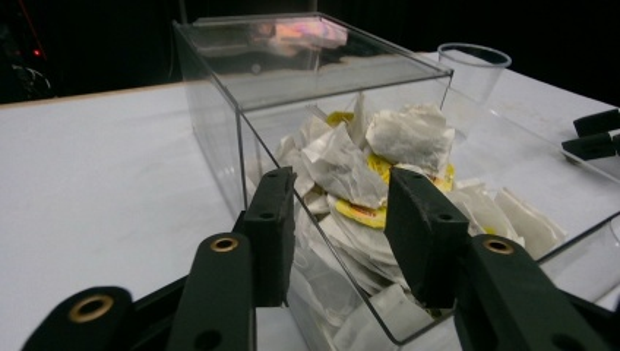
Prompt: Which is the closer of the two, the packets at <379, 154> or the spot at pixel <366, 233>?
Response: spot at pixel <366, 233>

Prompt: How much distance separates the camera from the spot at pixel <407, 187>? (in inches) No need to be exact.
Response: 4

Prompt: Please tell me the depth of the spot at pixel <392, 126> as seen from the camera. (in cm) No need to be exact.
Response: 21

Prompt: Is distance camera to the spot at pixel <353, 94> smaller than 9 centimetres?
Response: No

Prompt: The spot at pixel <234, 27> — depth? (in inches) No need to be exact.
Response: 12

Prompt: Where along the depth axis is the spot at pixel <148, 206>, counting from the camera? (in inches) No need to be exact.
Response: 10

